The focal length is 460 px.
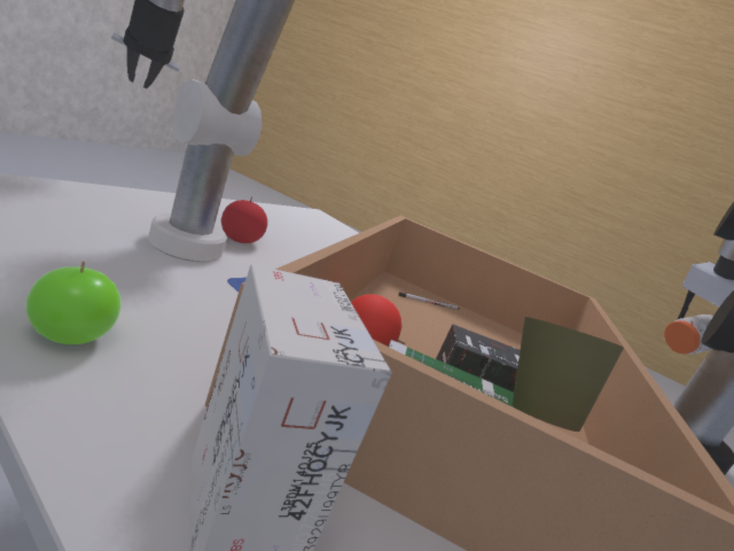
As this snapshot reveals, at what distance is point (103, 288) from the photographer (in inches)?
15.58

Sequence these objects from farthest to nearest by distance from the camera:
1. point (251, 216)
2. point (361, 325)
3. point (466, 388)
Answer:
point (251, 216) → point (466, 388) → point (361, 325)

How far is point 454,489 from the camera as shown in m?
0.34

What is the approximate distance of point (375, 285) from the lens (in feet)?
2.76

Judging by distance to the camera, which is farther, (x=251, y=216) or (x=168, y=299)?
(x=251, y=216)

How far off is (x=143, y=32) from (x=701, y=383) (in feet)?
3.22

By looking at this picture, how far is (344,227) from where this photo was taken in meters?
1.17

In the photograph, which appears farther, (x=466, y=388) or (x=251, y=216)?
(x=251, y=216)

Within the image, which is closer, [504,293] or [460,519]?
[460,519]

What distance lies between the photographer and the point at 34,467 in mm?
289

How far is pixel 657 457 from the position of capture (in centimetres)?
42.5

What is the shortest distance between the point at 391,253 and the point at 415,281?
76 mm

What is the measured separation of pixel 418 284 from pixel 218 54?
1.786ft

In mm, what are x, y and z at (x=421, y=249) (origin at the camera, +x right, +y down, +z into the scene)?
(109, -51, 910)

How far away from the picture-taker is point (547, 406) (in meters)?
0.40

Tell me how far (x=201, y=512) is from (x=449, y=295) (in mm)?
706

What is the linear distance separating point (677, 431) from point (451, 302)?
516 mm

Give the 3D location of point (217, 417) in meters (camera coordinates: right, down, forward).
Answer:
(-0.092, 0.088, 0.282)

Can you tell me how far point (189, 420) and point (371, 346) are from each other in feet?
0.69

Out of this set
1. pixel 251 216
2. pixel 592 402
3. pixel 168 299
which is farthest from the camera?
pixel 251 216

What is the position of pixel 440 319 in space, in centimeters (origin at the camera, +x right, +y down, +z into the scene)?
(12.9, 7.7, 79.8)

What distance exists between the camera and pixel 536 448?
320 millimetres

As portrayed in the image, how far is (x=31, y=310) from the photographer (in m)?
0.37
